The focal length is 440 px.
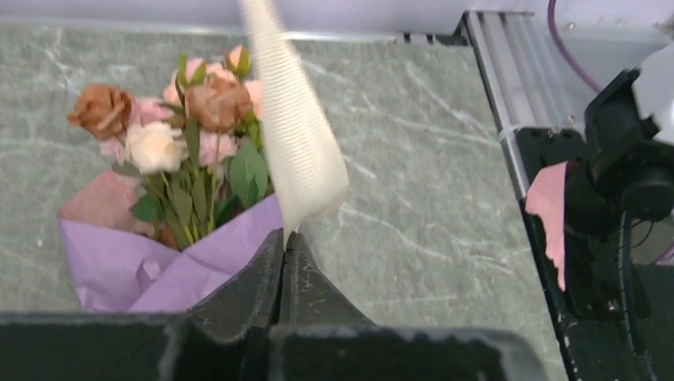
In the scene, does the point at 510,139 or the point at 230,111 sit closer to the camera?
the point at 230,111

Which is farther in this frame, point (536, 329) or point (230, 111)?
point (536, 329)

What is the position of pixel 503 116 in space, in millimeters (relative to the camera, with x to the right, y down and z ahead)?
(182, -82, 494)

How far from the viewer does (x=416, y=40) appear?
569 mm

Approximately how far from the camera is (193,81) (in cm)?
37.5

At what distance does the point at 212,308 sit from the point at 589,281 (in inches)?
15.70

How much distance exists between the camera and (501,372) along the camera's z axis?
33 mm

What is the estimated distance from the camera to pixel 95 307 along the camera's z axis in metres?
0.298

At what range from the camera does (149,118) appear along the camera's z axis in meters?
0.334

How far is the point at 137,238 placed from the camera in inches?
11.89

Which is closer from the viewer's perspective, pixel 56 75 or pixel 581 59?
pixel 56 75

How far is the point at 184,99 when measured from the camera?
34.7 cm

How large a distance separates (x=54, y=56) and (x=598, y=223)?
564 millimetres

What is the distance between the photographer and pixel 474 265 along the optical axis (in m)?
0.399

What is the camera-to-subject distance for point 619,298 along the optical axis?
0.386 m

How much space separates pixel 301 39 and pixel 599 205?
1.158ft

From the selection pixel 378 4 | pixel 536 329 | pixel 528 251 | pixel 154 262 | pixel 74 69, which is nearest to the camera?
pixel 154 262

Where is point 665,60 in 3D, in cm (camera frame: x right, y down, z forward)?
(21.4, -8.5, 30.0)

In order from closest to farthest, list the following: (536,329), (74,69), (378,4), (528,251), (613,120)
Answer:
(613,120)
(536,329)
(528,251)
(74,69)
(378,4)

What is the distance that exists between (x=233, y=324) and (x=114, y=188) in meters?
0.346

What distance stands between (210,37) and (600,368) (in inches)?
19.76

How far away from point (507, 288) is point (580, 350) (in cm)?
7.2

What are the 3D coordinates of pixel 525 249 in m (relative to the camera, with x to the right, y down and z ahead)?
(0.171, 0.054, 0.414)
